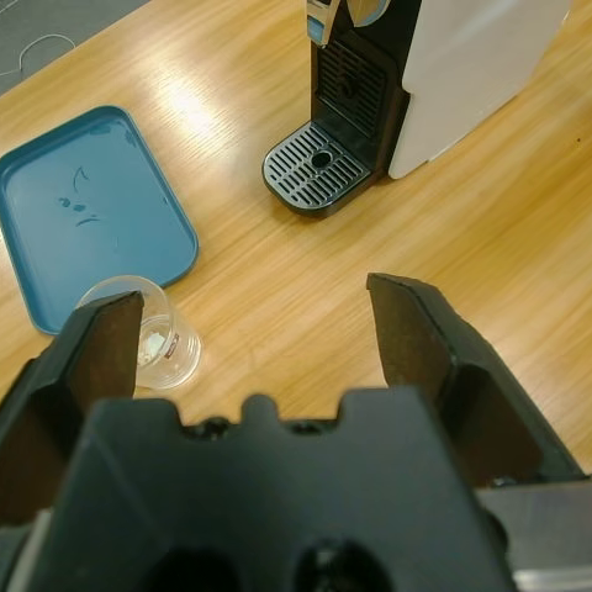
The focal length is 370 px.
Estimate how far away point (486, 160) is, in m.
0.34
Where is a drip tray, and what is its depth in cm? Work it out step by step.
Location: (310, 172)
Edge pixels: (284, 202), (339, 143)
Apparent size = sqrt((339 - 284)^2 + (202 - 143)^2) = 81 px
Physical size ≈ 7.6 cm
Distance from the camera = focal length * physical size / apparent size = 370 * 7.6 / 81 = 34.7 cm
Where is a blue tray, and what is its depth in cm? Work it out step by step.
Location: (90, 212)
Edge pixels: (9, 250), (166, 181)
Apparent size = sqrt((166 - 9)^2 + (250 - 181)^2) = 171 px
Physical size ≈ 17.3 cm
Distance from the camera = focal length * physical size / apparent size = 370 * 17.3 / 171 = 37.4 cm
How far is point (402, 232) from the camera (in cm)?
32.9
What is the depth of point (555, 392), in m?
0.27
